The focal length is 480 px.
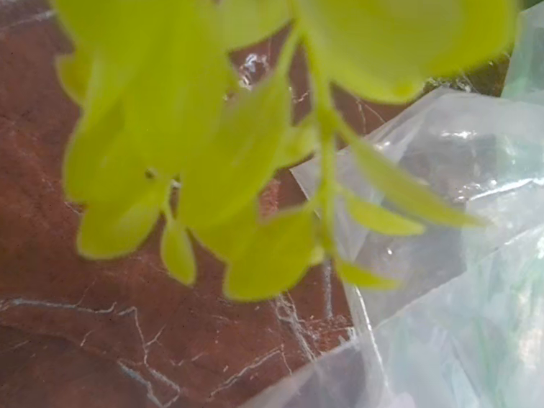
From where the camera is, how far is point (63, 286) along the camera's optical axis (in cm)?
13.9

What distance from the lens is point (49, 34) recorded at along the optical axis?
0.146 meters

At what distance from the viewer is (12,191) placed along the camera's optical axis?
0.435 feet

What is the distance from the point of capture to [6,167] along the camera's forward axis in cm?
13.2

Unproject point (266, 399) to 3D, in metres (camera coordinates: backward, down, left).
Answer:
(-0.182, 0.068, 0.004)

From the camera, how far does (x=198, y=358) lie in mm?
167

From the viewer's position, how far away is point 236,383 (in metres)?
0.175

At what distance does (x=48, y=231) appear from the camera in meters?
0.138

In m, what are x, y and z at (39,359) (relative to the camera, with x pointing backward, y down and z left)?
(-0.132, 0.044, 0.069)

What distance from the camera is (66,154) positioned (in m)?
0.144

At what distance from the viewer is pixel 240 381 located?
17.7 centimetres

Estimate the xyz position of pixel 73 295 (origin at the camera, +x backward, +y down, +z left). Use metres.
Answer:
(-0.141, 0.027, 0.062)
